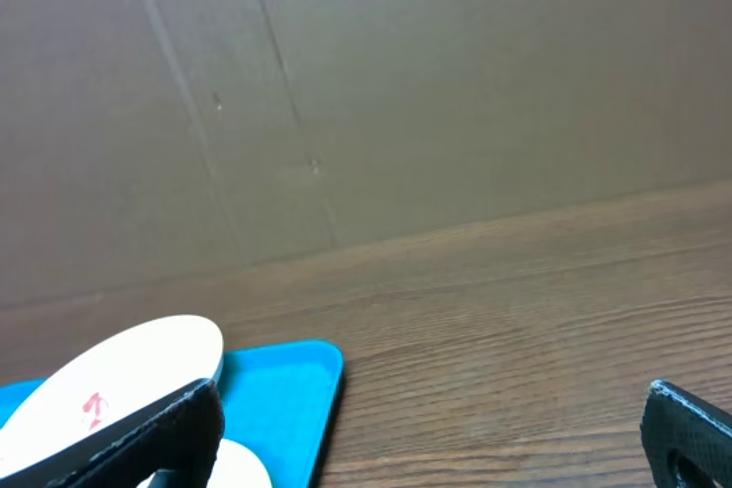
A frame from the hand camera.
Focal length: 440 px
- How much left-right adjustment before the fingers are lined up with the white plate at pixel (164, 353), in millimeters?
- 272 mm left, more or less.
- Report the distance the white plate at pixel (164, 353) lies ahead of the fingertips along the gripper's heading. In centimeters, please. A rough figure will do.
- I'd say 28 cm.
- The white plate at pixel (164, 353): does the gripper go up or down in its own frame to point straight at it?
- It's down.
